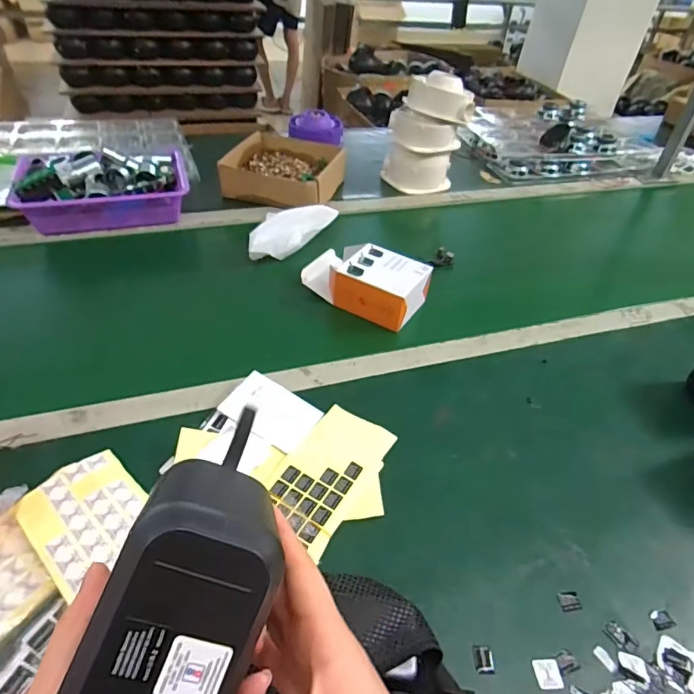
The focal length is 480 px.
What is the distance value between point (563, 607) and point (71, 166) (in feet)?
3.09

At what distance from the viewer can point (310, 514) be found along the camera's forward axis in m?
0.46

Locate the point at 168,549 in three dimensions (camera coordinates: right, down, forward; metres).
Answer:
(-0.057, 0.065, 0.152)

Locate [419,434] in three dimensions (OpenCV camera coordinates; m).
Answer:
(0.083, 0.101, 0.550)

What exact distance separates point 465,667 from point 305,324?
20.39 inches

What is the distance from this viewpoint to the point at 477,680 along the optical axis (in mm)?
375

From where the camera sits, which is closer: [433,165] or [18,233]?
[18,233]

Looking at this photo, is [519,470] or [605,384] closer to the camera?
[519,470]

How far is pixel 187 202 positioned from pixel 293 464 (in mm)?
811

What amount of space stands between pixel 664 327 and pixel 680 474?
29.3cm

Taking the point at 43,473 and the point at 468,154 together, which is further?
the point at 468,154

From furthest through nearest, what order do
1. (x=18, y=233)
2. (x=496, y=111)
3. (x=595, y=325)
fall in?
(x=496, y=111) > (x=18, y=233) > (x=595, y=325)

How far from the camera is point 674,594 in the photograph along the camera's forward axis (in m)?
0.43

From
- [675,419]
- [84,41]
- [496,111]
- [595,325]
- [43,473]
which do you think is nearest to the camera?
[43,473]

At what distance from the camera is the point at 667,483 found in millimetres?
526

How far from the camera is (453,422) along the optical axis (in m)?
0.57

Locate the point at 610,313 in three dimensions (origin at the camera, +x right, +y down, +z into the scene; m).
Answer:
(0.427, -0.053, 0.772)

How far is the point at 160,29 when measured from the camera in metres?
2.06

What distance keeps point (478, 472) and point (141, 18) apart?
2346 mm

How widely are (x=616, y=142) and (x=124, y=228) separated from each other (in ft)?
3.88

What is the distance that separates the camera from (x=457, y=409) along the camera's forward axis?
58.3 cm

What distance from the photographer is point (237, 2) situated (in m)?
2.16

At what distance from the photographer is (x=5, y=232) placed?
2.757 ft
